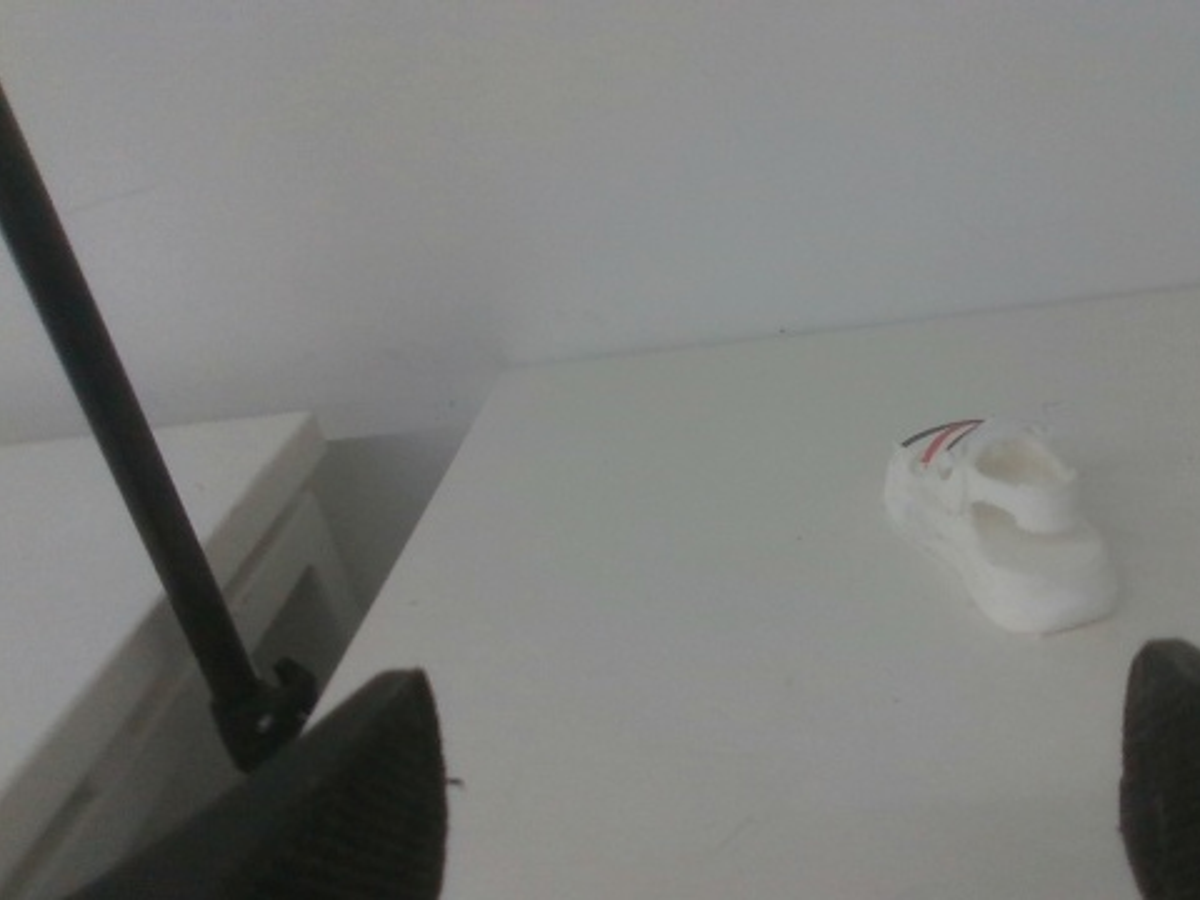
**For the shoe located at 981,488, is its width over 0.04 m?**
Yes

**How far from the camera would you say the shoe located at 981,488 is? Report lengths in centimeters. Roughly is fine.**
38

